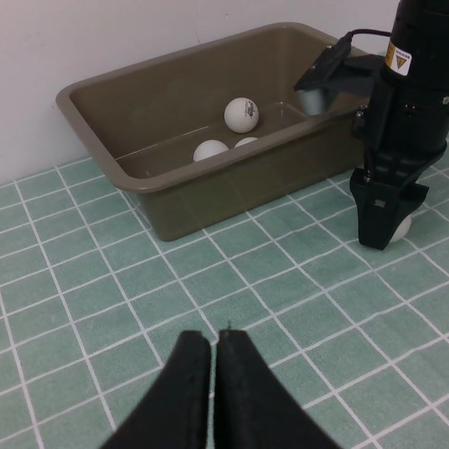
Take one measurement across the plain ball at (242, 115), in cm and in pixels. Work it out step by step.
Physical size ≈ 3.9 cm
Edge pixels: (224, 115), (259, 115)
Apparent size = 259 − 224 = 35 px
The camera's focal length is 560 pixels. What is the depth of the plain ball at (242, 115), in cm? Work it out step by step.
Depth = focal length × physical size / apparent size = 560 × 3.9 / 35 = 62.4 cm
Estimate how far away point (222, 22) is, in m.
0.664
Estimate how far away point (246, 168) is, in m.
0.499
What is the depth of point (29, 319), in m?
0.476
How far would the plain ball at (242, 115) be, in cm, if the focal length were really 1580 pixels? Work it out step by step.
Depth = focal length × physical size / apparent size = 1580 × 3.9 / 35 = 176.1 cm
